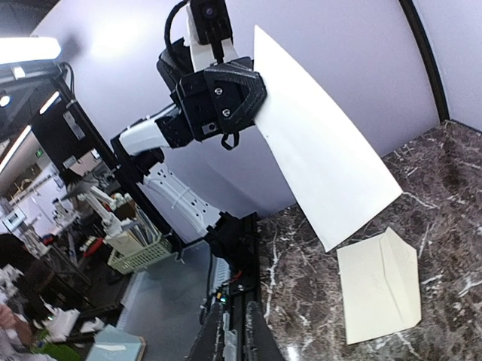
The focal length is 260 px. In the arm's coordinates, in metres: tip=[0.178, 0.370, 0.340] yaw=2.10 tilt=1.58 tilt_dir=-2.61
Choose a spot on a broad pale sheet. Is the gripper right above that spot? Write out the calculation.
Broad pale sheet: at (316, 150)
Spot straight below the gripper: below the image
Error right in the image: about 0.062 m
Error up in the image: about 0.072 m
Image right, in the arm's axes = (cos(yaw), sin(yaw)) = (cos(2.10), sin(2.10)) = (-0.505, 0.863)
Image up, in the arm's axes = (-sin(yaw), cos(yaw)) = (-0.863, -0.505)
Move = error right * image right + error up * image up = 0.062 * (-0.505, 0.863) + 0.072 * (-0.863, -0.505) = (-0.093, 0.017) m
Target = tip + move = (0.178, 0.370) + (-0.093, 0.017) = (0.085, 0.387) m
Length of the move = sqrt((-0.093)^2 + 0.017^2) = 0.095 m
Lined up (within 0.02 m)? 0.095 >= 0.02, so no
